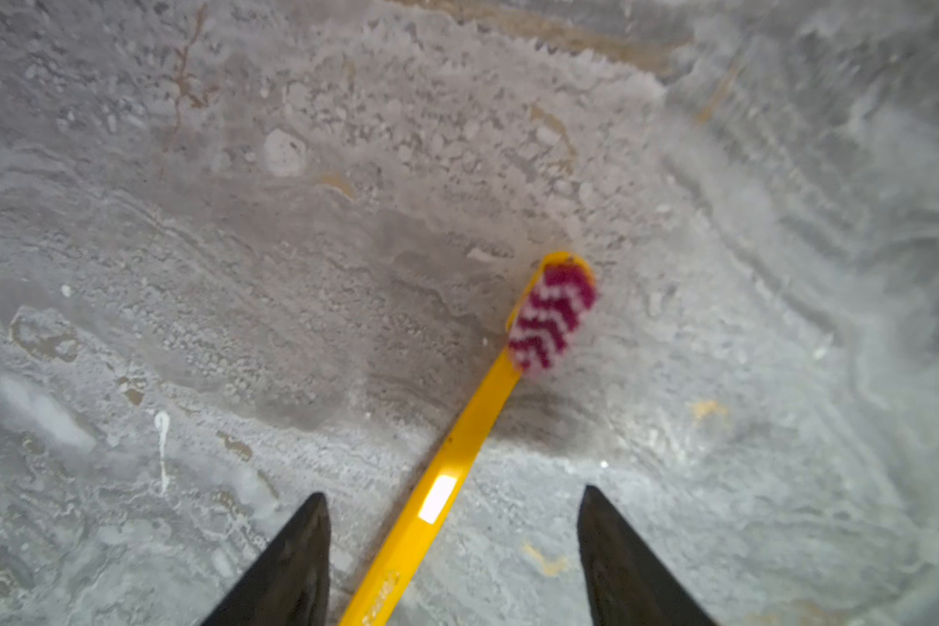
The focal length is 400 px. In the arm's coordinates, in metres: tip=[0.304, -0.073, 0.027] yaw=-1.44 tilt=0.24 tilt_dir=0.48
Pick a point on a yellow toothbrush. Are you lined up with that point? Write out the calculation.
Yellow toothbrush: pixel (475, 428)
Going straight down, the gripper lands at: (457, 476)
Error right in the image ≈ 0.005 m
Error up in the image ≈ 0.012 m
Image right, in the arm's axes = (cos(yaw), sin(yaw)) = (cos(-1.44), sin(-1.44)) = (0.130, -0.991)
Image up, in the arm's axes = (-sin(yaw), cos(yaw)) = (0.991, 0.130)
Move = error right · image right + error up · image up = 0.005 · (0.130, -0.991) + 0.012 · (0.991, 0.130) = (0.013, -0.003) m
New position = tip + move = (0.304, -0.073) + (0.013, -0.003) = (0.317, -0.076) m
Distance to move = √(0.013² + (-0.003)²) = 0.013 m
Lined up (within 0.02 m)? 0.013 < 0.02, so yes
